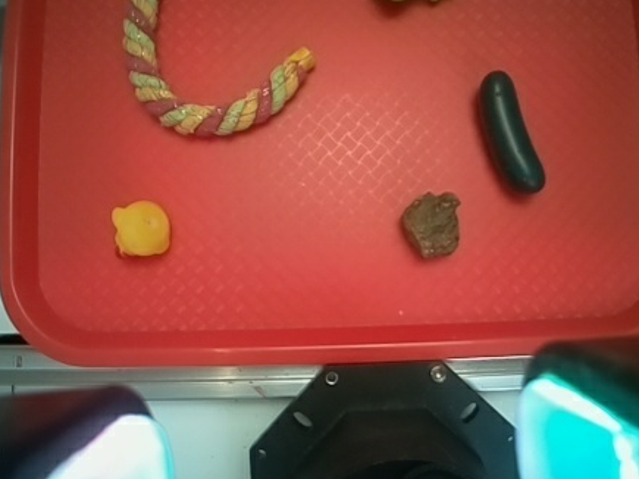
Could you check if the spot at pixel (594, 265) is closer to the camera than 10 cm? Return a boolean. false
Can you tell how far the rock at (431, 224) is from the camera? The rock at (431, 224) sits about 24.8 cm away.
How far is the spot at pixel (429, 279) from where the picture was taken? Maybe 26.4 cm.
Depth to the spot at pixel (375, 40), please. Somewhere near 27.4 cm.
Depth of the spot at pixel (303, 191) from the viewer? Somewhere near 26.9 cm.
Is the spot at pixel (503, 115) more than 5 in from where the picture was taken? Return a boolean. true
